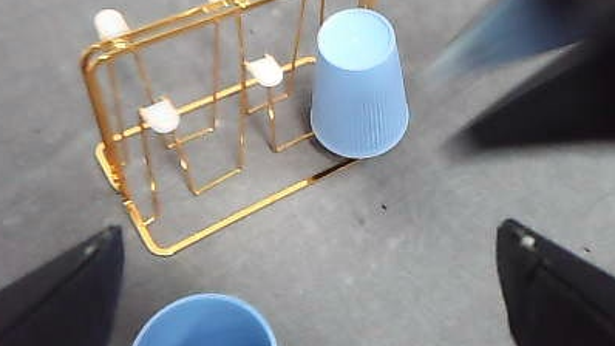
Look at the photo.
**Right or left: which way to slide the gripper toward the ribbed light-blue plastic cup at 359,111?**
Right

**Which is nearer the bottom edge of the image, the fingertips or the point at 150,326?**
The point at 150,326

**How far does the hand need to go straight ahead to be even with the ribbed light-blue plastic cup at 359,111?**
0.377 metres

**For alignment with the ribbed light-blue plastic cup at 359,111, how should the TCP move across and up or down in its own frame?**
Right: 0.036 metres; down: 0.118 metres

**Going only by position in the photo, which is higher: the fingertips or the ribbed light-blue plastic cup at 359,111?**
The ribbed light-blue plastic cup at 359,111

